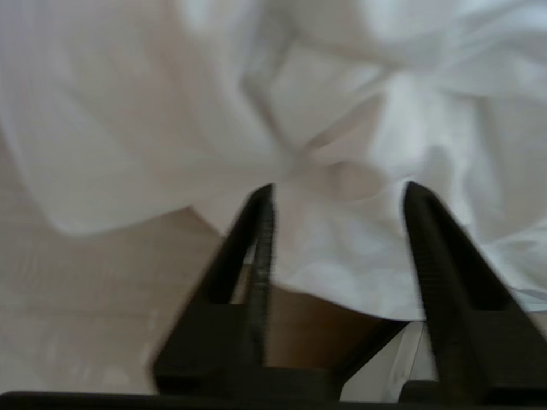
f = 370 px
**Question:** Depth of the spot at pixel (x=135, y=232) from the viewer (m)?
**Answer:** Approx. 0.728 m

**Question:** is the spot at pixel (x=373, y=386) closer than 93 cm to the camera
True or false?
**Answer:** True

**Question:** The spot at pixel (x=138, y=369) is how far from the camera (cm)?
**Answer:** Approx. 68.7 cm

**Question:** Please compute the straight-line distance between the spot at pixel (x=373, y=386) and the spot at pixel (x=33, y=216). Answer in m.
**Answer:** Approx. 0.645 m

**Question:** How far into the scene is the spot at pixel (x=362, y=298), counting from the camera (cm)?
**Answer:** Approx. 44.9 cm

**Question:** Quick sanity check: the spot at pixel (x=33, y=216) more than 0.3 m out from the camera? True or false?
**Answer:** True

